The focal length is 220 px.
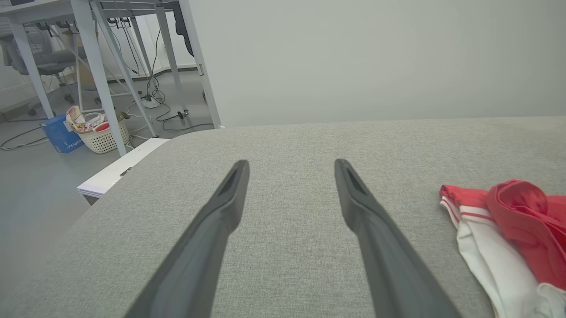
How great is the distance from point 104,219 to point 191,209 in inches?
5.08

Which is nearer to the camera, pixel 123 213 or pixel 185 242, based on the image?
pixel 185 242

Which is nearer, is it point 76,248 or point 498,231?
point 498,231

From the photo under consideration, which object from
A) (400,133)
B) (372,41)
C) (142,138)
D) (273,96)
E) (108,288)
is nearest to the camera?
(108,288)

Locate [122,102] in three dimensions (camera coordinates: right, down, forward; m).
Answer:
(-1.595, -0.486, 2.105)

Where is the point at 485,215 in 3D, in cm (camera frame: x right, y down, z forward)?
(19.5, 6.2, 20.0)

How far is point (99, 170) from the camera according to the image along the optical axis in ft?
3.737

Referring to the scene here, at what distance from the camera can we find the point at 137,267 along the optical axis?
0.219 m

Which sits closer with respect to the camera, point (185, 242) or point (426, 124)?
point (185, 242)

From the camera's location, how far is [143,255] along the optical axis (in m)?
0.230

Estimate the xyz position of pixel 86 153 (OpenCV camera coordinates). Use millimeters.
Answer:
(-1247, 14, 1327)

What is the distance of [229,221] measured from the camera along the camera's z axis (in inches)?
3.05

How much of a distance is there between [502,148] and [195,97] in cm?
205.3

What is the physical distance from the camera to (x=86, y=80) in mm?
2106

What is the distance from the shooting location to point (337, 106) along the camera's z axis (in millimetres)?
673

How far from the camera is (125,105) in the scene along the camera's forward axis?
1.996 meters

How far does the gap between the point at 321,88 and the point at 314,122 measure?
115mm

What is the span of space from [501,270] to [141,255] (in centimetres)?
34.8

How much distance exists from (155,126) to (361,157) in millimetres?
1567

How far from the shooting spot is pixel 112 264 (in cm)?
22.5

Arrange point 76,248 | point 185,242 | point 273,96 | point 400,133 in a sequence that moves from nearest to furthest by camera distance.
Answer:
point 185,242 → point 76,248 → point 400,133 → point 273,96

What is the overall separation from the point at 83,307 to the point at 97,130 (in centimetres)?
136.8

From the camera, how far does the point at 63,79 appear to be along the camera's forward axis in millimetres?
2044
